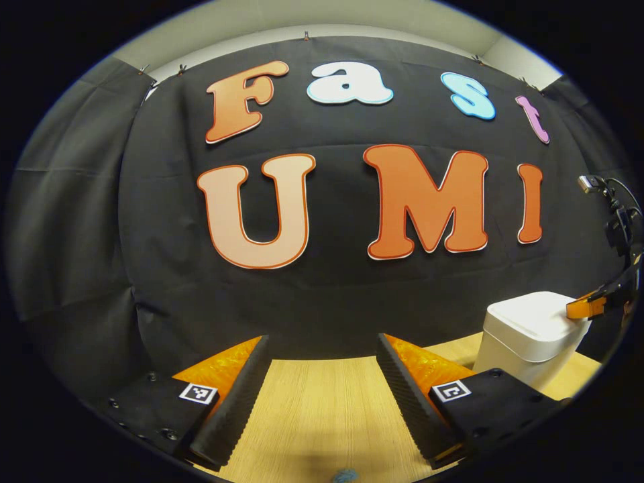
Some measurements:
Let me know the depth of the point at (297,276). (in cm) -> 60.4 cm
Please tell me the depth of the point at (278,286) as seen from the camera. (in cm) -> 61.0 cm
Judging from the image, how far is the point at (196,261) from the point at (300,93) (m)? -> 0.694 m
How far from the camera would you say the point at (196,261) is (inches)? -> 23.8 in
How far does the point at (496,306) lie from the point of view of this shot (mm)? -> 316 mm
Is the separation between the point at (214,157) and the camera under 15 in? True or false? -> false
